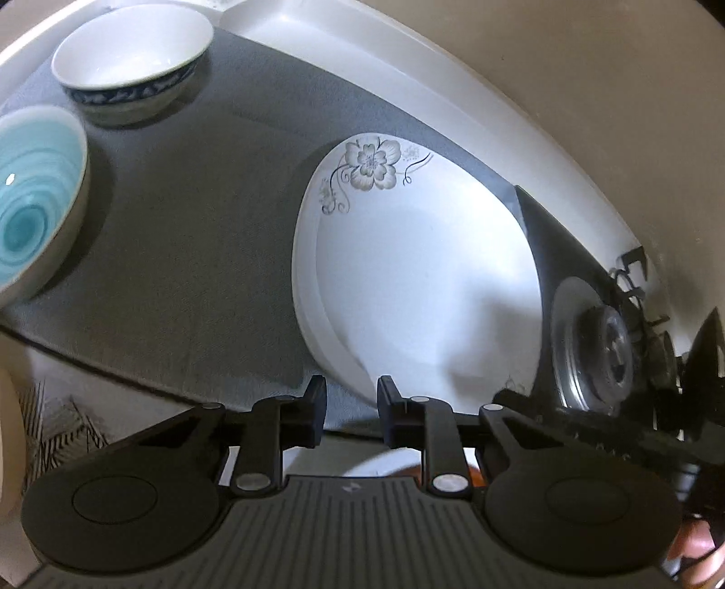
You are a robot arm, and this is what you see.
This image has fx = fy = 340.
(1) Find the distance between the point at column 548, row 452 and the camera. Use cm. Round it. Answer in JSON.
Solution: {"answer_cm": 7}
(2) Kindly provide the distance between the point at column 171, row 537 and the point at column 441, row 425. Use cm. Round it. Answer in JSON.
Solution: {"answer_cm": 7}
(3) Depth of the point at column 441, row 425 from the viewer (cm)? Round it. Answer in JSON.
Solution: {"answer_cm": 9}
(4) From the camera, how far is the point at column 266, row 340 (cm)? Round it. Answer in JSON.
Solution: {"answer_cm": 19}
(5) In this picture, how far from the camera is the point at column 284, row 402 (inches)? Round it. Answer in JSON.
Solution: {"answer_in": 4}
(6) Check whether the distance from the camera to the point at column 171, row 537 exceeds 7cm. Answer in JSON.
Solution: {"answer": false}
